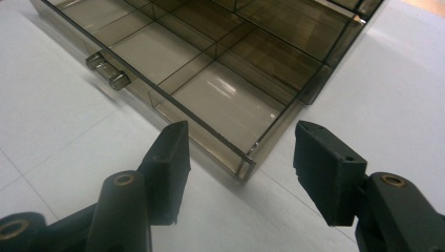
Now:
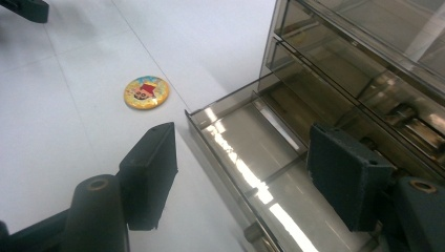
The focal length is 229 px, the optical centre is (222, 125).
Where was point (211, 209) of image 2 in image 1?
[62, 66]
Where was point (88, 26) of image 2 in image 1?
out of view
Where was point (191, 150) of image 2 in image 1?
[40, 28]
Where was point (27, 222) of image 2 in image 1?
out of view
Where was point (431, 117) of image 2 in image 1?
out of view
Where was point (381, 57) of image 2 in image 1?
out of view
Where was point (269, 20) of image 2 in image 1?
out of view
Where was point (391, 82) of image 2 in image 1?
out of view
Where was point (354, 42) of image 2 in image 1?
out of view
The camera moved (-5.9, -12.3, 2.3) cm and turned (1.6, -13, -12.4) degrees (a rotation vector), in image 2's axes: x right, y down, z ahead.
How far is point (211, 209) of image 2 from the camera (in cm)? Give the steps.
Same point in image 1: (62, 66)
Lens distortion: small
Corrected for the turn = (62, 66) rotated by (-1.6, 13, 12.4) degrees = (143, 55)
Parallax in y = 55 - 209 = -154 px
Pixels from centre = 55 - 125 = -70 px
Depth = (focal length * move down - pixels from centre * move ahead) / parallax = (229 * (-12.3) - (-70) * 2.3) / (-154) = (-2816.7 - (-161)) / (-154) = -2655.7 / (-154) = 17.2 cm
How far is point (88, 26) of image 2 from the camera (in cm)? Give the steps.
Same point in image 1: out of view, so can't triangulate
Estimated depth: about 28.9 cm
